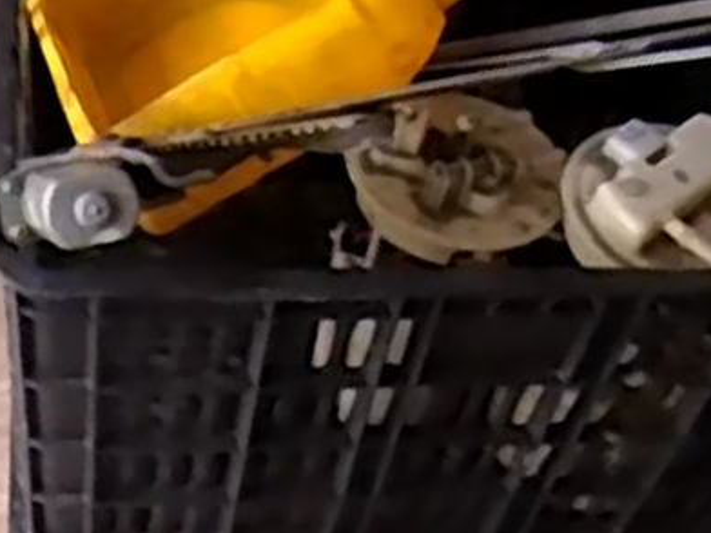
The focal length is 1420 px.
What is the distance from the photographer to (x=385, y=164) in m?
0.774

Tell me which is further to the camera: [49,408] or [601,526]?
[601,526]

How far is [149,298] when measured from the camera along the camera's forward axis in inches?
24.64

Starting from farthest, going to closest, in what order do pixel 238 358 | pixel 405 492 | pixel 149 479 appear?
pixel 405 492
pixel 149 479
pixel 238 358

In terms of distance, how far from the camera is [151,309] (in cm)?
65.2

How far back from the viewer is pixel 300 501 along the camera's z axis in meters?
0.808

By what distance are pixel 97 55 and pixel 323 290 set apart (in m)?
0.319

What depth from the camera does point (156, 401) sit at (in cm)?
71.4

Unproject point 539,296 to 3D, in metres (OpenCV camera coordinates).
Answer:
(0.084, 0.014, 0.670)

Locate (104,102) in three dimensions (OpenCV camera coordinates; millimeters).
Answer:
(-158, -104, 883)

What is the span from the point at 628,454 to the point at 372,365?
0.179 m

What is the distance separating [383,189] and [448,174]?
37 millimetres

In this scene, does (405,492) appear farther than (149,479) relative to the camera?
Yes

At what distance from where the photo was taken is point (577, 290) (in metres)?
0.675

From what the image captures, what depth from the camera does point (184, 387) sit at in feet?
2.305

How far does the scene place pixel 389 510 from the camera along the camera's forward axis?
87.4 cm

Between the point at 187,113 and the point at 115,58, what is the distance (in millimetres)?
161

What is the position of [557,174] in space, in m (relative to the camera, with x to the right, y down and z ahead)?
(0.107, -0.049, 0.768)

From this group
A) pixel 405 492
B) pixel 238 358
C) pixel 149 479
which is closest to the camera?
pixel 238 358

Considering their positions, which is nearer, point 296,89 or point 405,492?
point 296,89

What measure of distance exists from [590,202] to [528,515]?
0.227m

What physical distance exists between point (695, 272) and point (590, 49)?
0.485 feet

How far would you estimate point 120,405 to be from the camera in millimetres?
713
